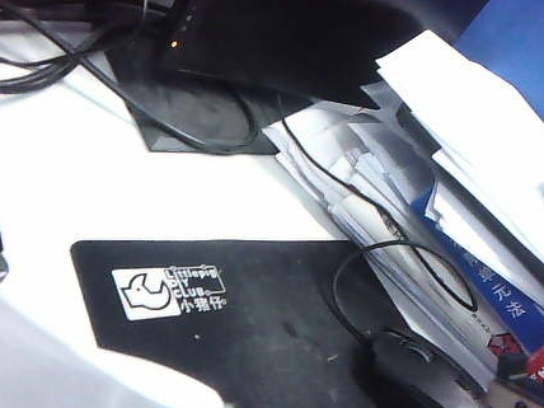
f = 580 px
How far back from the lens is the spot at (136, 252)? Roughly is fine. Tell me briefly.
Approximately 0.35m.
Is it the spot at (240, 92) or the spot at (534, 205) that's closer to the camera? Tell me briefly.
Closer: the spot at (534, 205)
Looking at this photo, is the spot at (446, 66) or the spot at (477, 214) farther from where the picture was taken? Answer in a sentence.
The spot at (446, 66) is further away.
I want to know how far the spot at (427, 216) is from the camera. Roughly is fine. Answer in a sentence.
I'd estimate 0.43m.
